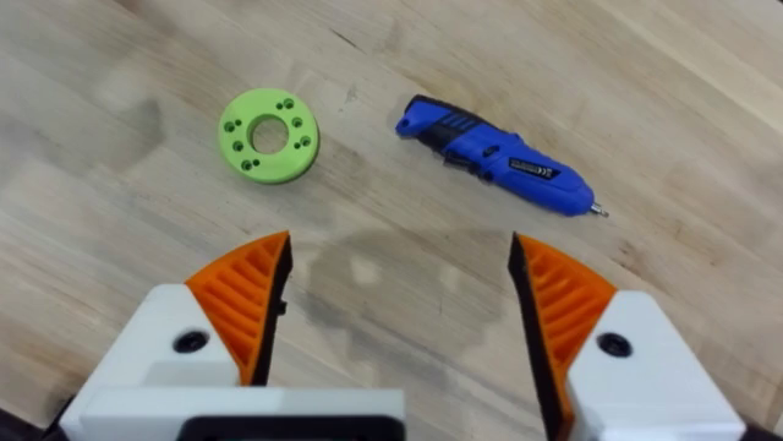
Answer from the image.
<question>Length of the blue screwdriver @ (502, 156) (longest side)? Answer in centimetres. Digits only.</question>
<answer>20.5</answer>
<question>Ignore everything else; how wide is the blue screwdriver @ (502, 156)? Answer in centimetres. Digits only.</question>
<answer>4.9</answer>
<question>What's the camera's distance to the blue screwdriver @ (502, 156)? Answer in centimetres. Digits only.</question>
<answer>41.2</answer>
